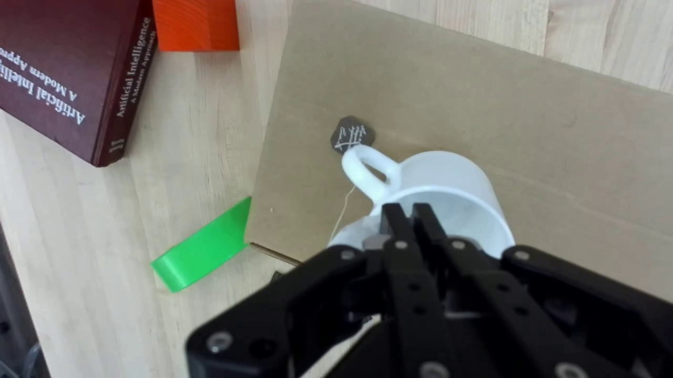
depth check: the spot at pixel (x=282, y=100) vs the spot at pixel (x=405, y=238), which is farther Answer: the spot at pixel (x=282, y=100)
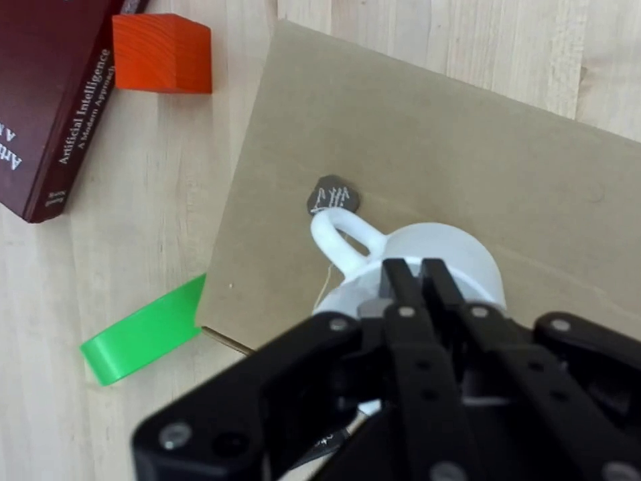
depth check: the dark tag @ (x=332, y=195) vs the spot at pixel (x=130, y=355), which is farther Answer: the spot at pixel (x=130, y=355)
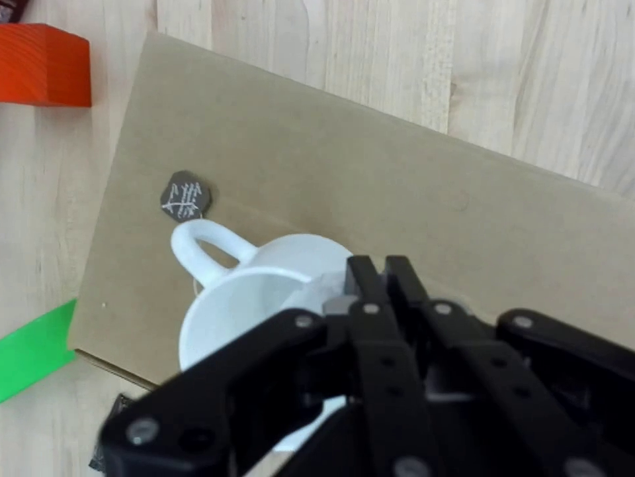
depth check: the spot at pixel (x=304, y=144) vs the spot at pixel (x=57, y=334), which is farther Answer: the spot at pixel (x=57, y=334)
